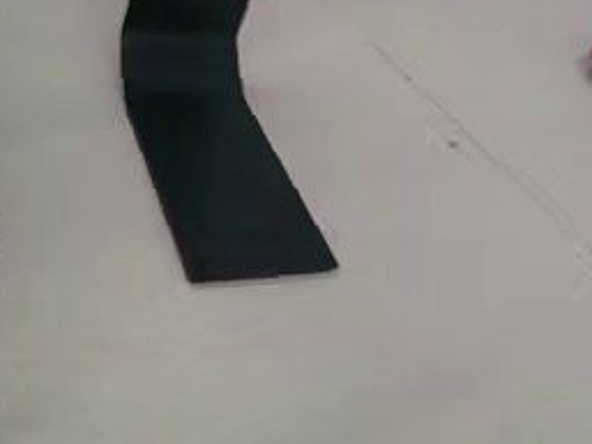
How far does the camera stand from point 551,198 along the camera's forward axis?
389mm

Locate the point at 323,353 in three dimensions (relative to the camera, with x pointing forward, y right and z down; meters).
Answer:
(0.284, 0.008, 0.039)

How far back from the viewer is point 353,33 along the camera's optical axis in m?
0.435

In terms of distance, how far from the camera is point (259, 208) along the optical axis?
31.4cm

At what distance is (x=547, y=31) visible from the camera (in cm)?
51.1

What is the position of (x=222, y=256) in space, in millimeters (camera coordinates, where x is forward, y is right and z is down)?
(292, -24, 11)

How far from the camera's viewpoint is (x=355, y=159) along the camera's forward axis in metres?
0.362

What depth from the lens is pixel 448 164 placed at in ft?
1.254

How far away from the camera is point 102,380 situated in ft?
0.815

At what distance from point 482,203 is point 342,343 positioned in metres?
0.109

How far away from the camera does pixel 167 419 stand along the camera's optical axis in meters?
0.247

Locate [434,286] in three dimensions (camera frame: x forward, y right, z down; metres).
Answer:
(0.324, 0.047, 0.021)

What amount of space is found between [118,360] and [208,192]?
0.252 feet

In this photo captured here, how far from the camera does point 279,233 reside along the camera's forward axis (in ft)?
1.014
